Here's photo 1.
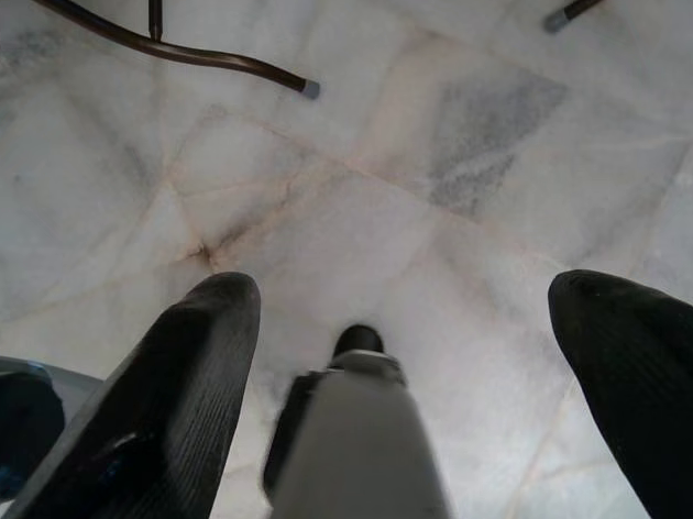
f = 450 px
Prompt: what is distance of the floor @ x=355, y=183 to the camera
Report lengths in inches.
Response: around 26.6 inches

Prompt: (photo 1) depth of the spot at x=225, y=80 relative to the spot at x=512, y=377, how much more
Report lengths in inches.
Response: around 4.3 inches

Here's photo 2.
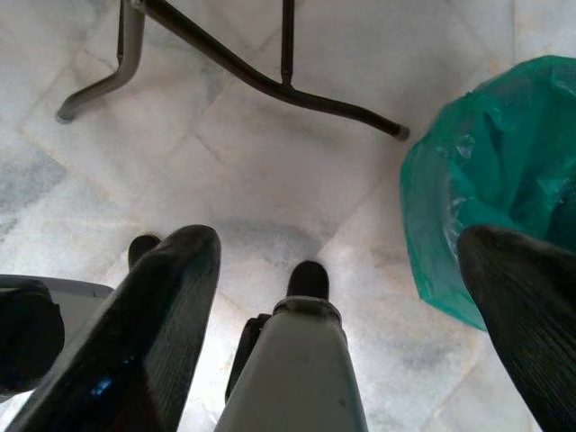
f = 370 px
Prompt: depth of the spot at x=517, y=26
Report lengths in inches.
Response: around 26.4 inches

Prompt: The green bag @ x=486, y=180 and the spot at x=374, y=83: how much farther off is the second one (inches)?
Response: around 11.0 inches

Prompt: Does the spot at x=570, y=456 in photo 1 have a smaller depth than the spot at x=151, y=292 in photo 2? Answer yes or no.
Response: no

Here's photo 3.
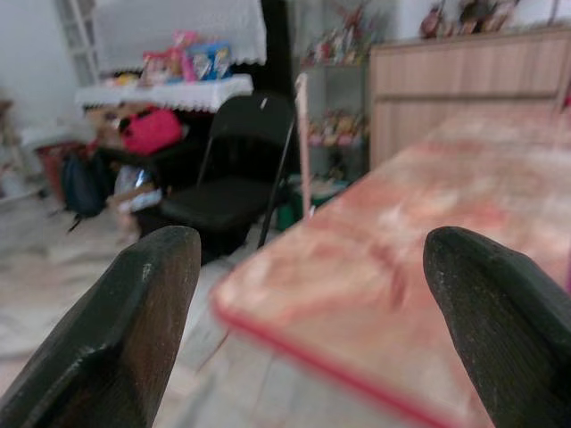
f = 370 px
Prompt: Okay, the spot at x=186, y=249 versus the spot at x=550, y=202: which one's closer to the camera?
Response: the spot at x=186, y=249

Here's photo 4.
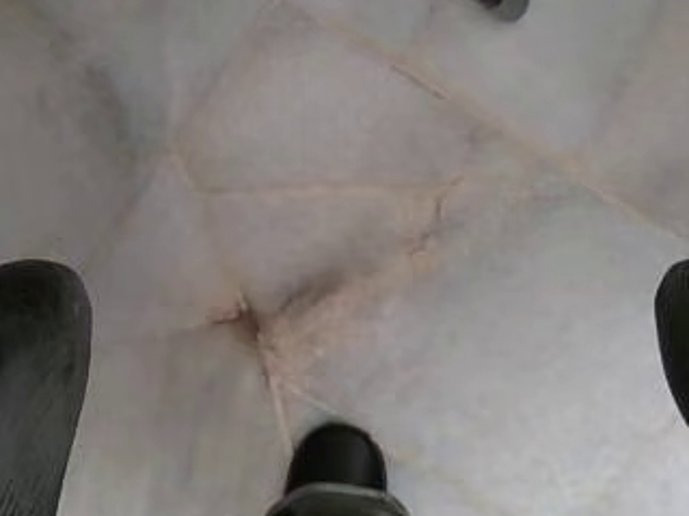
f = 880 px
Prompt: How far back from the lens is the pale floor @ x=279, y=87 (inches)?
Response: around 26.3 inches

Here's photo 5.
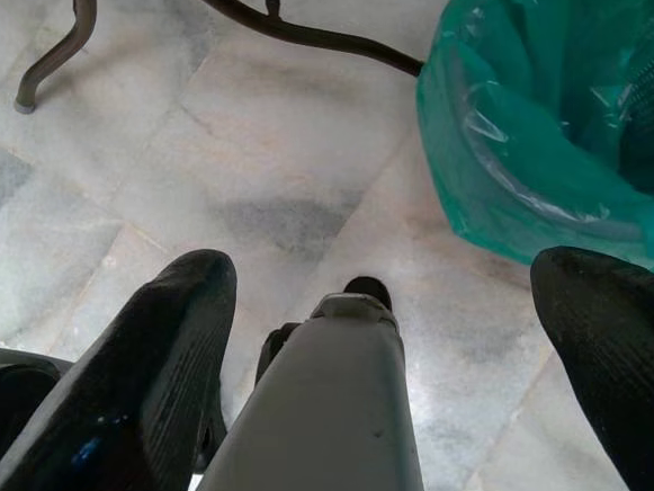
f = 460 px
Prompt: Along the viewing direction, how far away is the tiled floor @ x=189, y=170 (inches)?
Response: around 26.4 inches

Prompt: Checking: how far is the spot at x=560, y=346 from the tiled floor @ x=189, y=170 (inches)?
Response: around 25.4 inches

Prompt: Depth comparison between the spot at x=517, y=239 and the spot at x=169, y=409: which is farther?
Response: the spot at x=517, y=239

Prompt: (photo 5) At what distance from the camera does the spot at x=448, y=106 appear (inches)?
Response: around 15.0 inches

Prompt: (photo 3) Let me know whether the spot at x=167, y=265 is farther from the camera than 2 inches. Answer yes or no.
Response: yes

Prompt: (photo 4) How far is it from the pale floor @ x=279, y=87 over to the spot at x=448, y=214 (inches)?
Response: around 6.3 inches

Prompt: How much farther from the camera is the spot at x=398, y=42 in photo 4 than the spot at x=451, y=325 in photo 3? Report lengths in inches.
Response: 22.8 inches

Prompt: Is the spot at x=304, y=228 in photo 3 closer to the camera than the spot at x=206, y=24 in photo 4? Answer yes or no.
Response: yes

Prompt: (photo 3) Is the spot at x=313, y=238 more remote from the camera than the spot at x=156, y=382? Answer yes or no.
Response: yes

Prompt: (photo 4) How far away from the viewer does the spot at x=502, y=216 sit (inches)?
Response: around 25.7 inches

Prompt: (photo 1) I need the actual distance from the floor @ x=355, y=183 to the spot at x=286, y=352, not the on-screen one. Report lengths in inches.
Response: around 10.7 inches

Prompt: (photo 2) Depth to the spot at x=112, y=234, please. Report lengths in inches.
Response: around 26.1 inches

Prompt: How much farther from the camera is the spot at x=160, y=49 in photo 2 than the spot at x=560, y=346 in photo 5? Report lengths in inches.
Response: 23.3 inches

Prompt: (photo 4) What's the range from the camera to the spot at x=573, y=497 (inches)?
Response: around 24.9 inches

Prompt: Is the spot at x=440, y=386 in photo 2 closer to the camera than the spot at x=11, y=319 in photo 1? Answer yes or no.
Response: yes

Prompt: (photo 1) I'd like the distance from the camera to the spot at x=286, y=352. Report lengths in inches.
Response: around 25.7 inches

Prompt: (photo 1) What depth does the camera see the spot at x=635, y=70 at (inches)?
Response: around 25.6 inches

